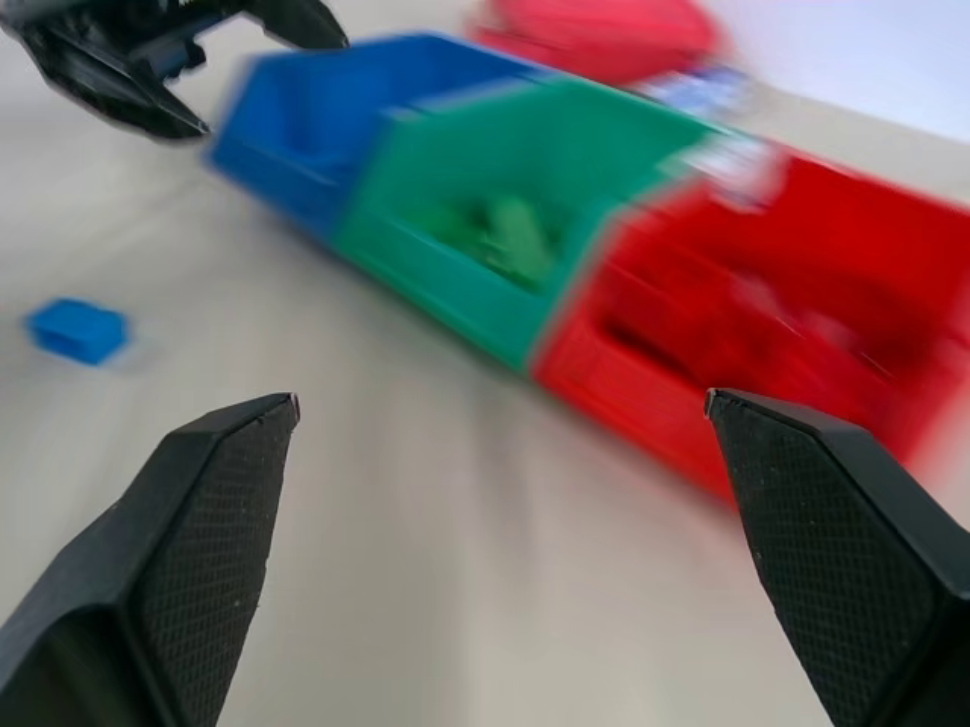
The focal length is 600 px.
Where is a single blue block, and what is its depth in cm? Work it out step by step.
Pixel: (75, 327)
Endpoints: (67, 358), (87, 301)
Size in the image = sqrt((87 - 67)^2 + (358 - 301)^2) = 60 px
Physical size: about 2.6 cm
Distance = focal length * physical size / size in the image = 600 * 2.6 / 60 = 26.0 cm
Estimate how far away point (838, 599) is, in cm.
6.8
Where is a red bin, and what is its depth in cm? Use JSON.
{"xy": [790, 324], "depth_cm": 22.1}
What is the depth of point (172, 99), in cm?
21.2
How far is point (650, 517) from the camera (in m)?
0.213
